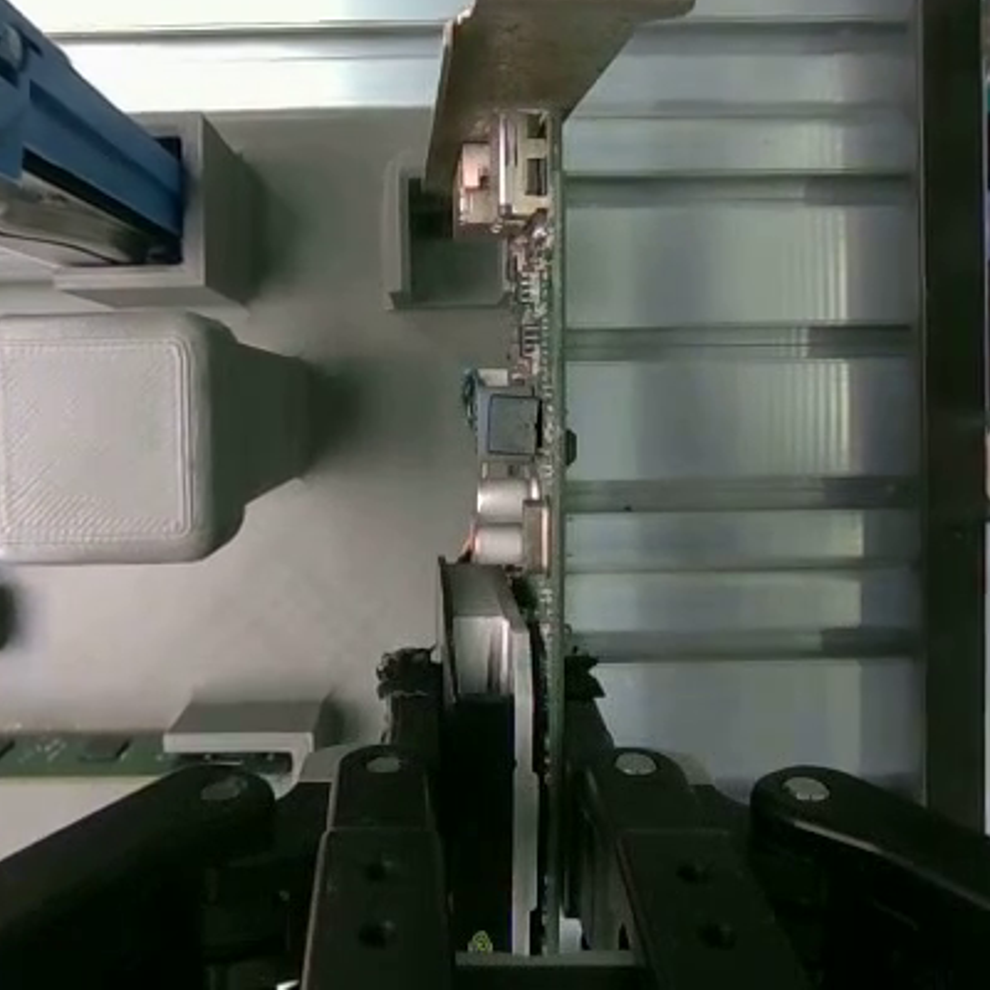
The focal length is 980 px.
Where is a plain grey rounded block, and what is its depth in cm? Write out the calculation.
Location: (132, 431)
Edge pixels: (139, 313), (139, 563)
Span in pixels = 563 - 313 = 250 px
Actual span ≈ 2.8 cm
Distance = focal length × actual span / span in pixels = 980 × 2.8 / 250 = 11.0 cm
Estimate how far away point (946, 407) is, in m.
0.24
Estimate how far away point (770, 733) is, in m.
0.26
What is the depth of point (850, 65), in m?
0.25
